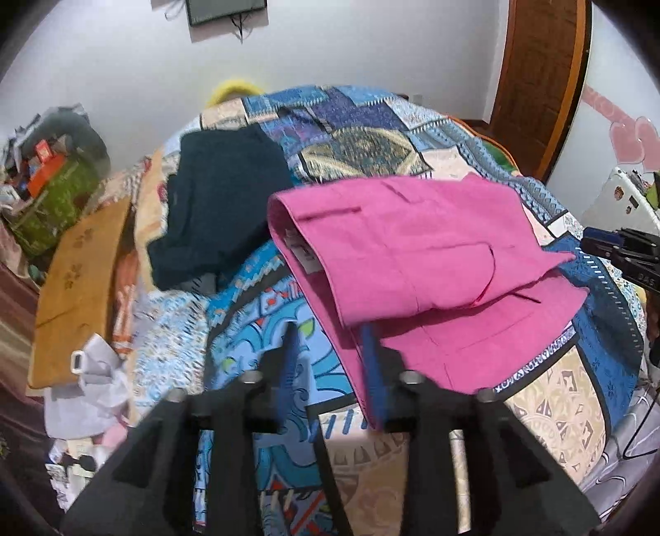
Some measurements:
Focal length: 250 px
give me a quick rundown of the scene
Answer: A bed with a mostly blue patchwork cover has a pink folded garment and a dark one laid on it. Black gripper jaws reach in from the bottom, and part of another black gripper shows at the right. There's clutter and a wooden panel on the left, with a pale wall and a brown door behind.
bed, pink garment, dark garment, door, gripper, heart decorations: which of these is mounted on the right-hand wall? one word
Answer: Hearts
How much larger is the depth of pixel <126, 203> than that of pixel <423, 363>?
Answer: 39.4 cm
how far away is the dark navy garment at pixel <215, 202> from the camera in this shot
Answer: 35.7 cm
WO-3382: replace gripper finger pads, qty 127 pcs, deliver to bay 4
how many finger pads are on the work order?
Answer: 127 pcs
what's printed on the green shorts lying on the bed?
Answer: The folded garment there is pink, and no print shows.
